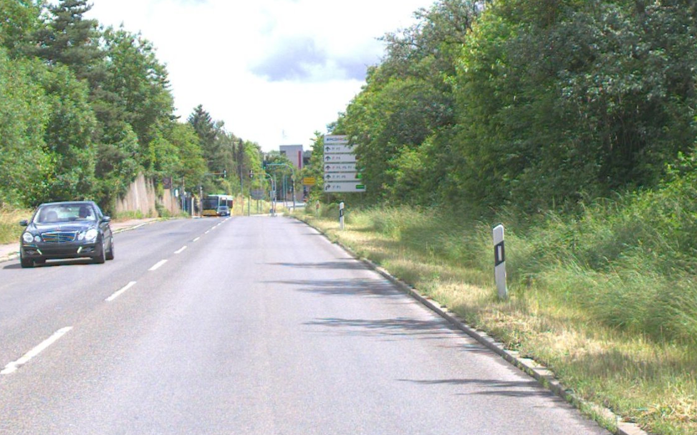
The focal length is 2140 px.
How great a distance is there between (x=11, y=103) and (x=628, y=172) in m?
30.9

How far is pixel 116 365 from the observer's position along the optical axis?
1873 centimetres

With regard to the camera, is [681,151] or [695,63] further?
[681,151]

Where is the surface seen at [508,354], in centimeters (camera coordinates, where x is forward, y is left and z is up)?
(2006, -150, -128)

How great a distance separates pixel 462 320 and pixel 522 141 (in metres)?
27.4

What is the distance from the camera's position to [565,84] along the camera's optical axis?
48.7m

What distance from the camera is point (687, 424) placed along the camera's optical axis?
12894 mm

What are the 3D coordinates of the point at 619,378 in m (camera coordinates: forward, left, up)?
(15.60, -1.97, -1.16)

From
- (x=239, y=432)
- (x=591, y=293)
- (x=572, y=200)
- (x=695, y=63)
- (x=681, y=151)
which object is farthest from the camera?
(x=572, y=200)

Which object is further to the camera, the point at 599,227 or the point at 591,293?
the point at 599,227

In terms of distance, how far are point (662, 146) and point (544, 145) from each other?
3681mm

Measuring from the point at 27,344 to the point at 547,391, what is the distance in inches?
277

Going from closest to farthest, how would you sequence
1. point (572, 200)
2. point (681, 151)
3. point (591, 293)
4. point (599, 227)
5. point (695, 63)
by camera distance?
point (591, 293) → point (695, 63) → point (599, 227) → point (681, 151) → point (572, 200)

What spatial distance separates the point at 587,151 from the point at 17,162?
2965 centimetres

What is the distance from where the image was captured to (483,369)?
1846 cm

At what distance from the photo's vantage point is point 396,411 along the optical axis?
1529 centimetres

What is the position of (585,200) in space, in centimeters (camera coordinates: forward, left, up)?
(4757, -526, 38)

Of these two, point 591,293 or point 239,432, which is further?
point 591,293

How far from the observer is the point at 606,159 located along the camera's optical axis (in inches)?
1901

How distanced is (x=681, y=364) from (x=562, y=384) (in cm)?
139

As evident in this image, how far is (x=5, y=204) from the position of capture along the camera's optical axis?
72.3 metres

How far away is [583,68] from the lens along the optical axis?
42.6 metres

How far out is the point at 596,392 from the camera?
15.3 m
